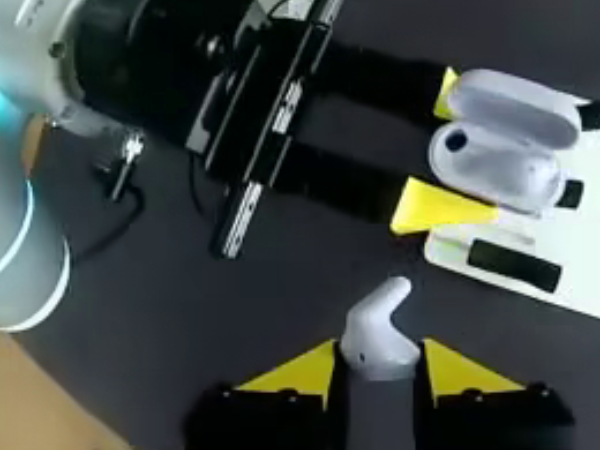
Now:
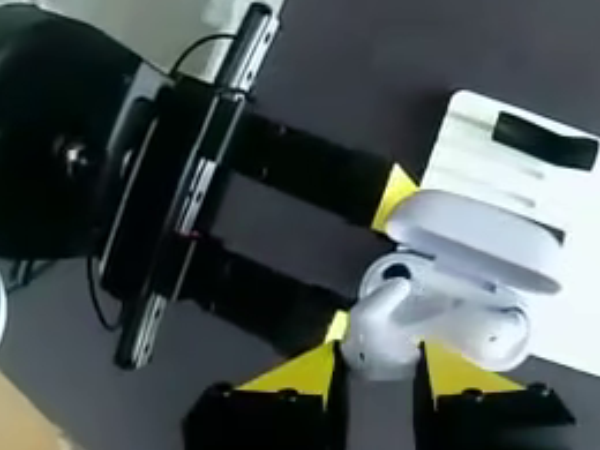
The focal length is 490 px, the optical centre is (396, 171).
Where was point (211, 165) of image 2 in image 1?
[300, 85]
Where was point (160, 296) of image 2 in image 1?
[258, 184]
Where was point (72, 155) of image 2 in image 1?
[212, 46]
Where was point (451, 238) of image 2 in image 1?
[491, 97]
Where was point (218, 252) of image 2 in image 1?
[305, 142]
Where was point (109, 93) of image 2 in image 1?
[230, 12]
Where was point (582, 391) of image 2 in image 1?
out of view
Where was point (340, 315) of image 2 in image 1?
[407, 178]
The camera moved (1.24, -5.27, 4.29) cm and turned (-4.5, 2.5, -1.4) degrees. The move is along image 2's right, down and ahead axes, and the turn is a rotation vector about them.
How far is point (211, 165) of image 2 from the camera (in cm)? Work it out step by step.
Same point in image 1: (300, 85)
Lens distortion: too large to triangulate
Depth: about 14.8 cm
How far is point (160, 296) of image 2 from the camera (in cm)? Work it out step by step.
Same point in image 1: (258, 184)
Lens distortion: too large to triangulate
Depth: about 14.5 cm
